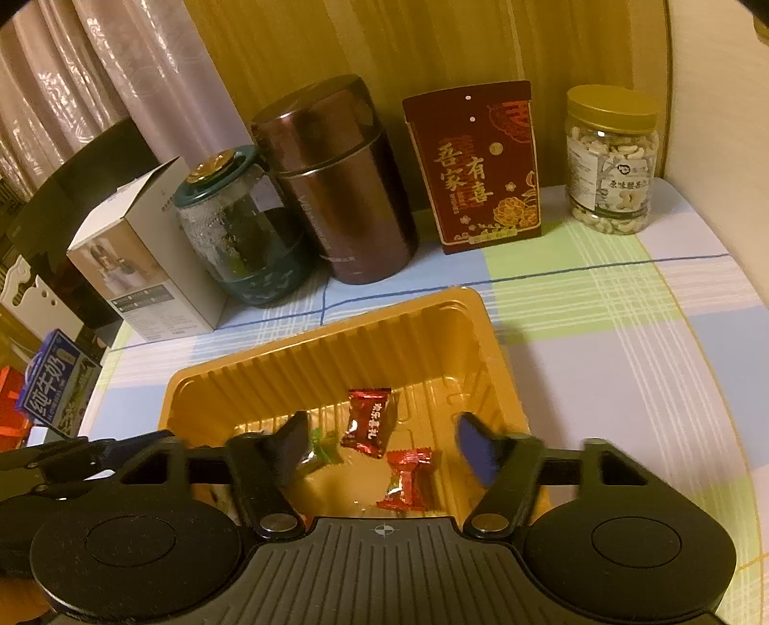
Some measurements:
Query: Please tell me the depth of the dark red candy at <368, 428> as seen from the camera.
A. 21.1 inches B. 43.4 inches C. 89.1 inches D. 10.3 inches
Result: D. 10.3 inches
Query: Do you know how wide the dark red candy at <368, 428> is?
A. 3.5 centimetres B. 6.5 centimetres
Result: A. 3.5 centimetres
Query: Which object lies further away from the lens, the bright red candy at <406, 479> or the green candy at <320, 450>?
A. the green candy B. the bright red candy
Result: A. the green candy
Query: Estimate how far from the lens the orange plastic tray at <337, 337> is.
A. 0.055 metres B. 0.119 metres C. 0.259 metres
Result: C. 0.259 metres
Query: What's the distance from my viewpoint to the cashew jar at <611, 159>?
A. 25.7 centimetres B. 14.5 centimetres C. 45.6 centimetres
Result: A. 25.7 centimetres
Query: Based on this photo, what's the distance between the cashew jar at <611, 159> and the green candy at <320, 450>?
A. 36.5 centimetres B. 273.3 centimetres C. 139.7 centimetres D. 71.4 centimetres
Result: A. 36.5 centimetres
